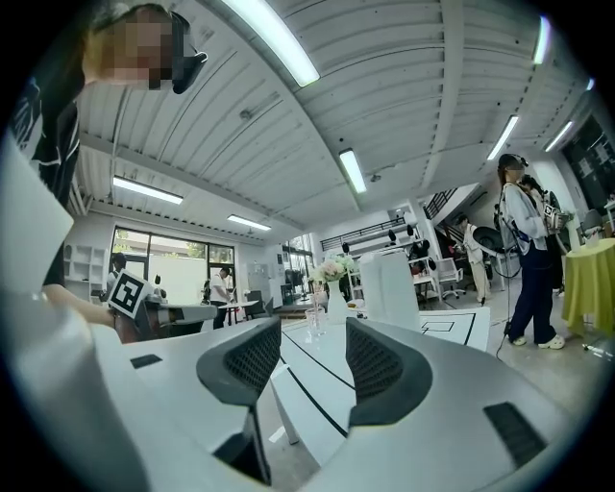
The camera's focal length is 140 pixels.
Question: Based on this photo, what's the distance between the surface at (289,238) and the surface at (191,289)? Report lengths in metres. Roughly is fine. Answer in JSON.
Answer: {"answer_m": 3.29}

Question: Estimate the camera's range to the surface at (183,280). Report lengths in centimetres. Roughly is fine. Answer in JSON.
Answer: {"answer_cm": 310}

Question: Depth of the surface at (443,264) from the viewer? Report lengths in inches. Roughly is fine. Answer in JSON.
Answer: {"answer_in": 95}

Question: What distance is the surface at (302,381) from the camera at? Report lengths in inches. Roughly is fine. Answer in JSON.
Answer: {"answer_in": 10}

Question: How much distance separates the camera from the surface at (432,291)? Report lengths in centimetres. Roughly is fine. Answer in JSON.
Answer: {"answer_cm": 277}

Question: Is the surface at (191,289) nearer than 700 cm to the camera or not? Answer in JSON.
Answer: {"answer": true}

